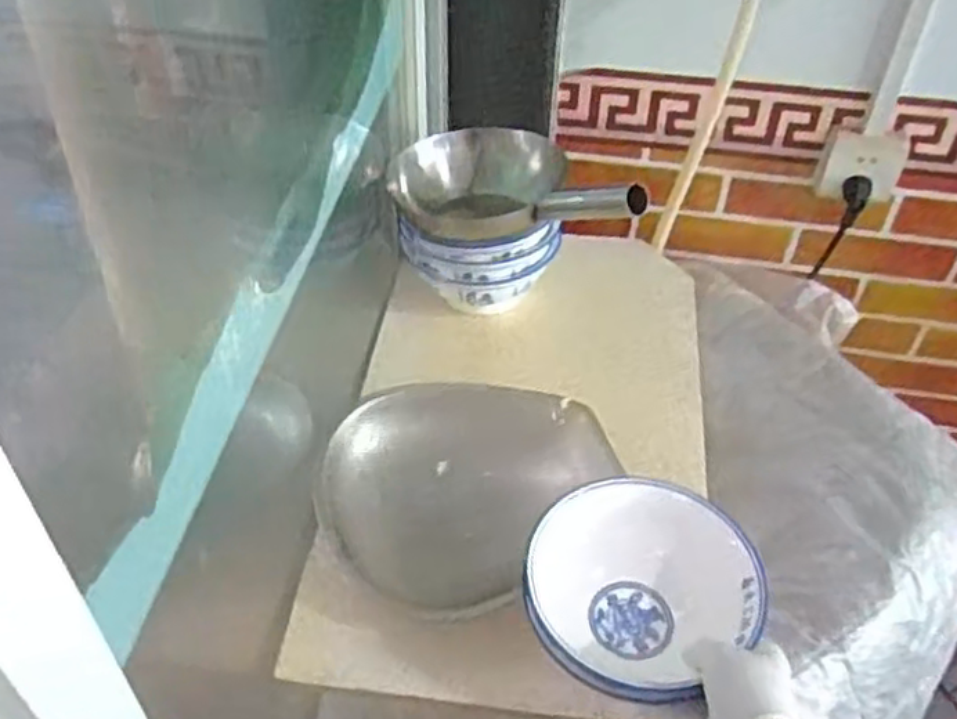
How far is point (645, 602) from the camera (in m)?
0.693
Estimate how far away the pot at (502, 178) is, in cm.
100.7
